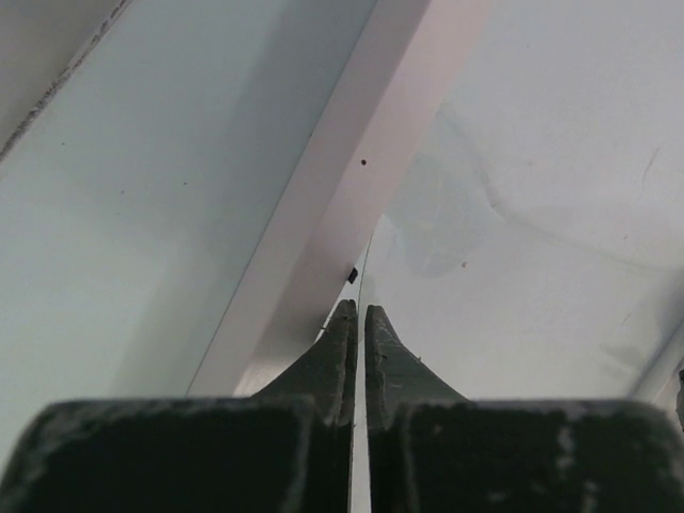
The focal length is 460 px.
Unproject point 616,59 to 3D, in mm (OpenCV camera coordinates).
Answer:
(114, -82, 183)

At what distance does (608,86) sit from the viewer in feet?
0.617

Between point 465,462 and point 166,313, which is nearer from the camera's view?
point 465,462

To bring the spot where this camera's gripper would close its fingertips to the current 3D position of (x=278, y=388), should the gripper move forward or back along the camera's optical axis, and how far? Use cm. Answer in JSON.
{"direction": "back", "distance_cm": 6.7}

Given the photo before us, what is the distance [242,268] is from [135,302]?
32mm

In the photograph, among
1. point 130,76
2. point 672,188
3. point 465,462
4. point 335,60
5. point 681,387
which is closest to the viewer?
point 465,462

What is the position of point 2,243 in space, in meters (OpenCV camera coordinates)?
(-0.082, -0.003, 0.115)

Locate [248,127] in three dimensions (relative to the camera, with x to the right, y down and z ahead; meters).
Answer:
(-0.026, -0.036, 0.130)

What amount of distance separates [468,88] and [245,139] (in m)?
0.080

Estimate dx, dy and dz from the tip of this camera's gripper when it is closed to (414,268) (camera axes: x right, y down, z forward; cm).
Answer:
(2.1, -1.3, 3.2)

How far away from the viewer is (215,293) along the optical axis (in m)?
0.146

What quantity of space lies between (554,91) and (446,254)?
7.7 cm

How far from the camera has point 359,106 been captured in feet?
0.407

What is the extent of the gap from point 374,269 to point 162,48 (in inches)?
3.85

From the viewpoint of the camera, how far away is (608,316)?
0.888 ft

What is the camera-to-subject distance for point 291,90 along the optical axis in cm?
13.1

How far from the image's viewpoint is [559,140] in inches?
7.40

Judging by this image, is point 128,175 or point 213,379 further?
point 213,379

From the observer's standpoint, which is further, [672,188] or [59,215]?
[672,188]

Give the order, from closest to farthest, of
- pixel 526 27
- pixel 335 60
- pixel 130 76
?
pixel 130 76
pixel 335 60
pixel 526 27

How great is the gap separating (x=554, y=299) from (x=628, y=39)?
0.125 m

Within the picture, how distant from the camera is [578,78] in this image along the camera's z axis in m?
0.178

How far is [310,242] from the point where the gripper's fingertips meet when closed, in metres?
0.037

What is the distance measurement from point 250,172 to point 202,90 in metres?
0.025

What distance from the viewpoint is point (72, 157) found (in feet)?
0.375

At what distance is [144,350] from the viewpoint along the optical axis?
143 mm

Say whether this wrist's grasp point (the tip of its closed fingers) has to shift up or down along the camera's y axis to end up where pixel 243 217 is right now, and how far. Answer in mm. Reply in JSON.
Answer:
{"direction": "up", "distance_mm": 30}
